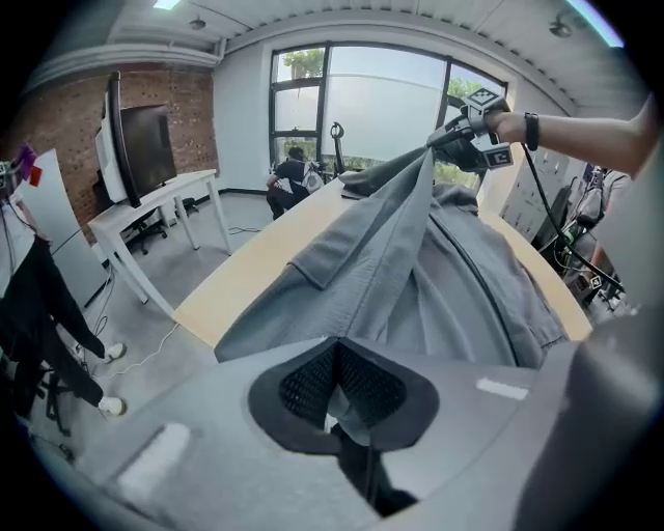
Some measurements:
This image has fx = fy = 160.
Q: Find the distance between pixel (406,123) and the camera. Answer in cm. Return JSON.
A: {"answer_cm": 161.9}
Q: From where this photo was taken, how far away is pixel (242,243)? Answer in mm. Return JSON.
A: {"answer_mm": 1451}
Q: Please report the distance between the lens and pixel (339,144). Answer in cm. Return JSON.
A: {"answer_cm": 143.9}
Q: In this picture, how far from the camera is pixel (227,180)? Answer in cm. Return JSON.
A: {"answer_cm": 254.6}
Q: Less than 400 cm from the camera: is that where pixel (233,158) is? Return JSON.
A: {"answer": true}
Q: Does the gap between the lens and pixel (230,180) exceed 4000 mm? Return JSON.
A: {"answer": false}
